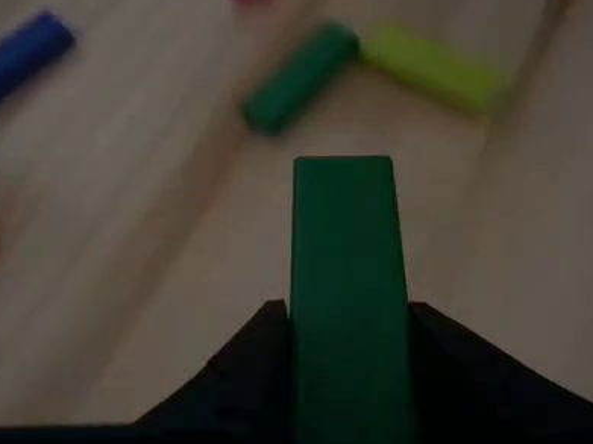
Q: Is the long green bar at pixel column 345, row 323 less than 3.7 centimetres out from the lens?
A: No
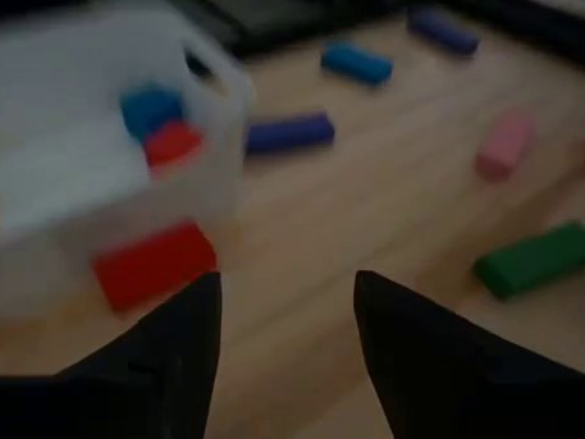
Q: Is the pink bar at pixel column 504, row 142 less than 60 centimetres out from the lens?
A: Yes
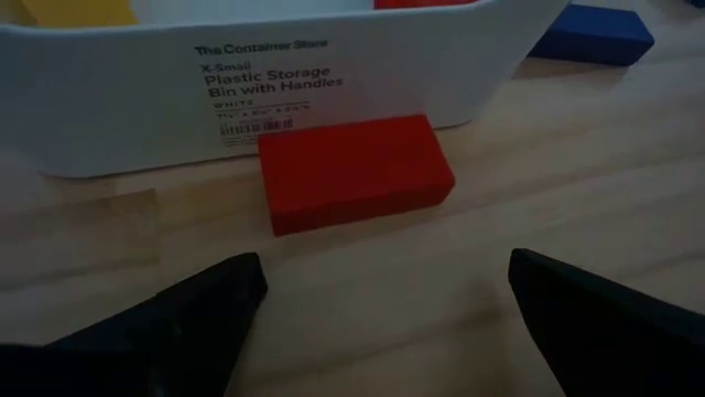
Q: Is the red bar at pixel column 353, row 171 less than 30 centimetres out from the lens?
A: Yes
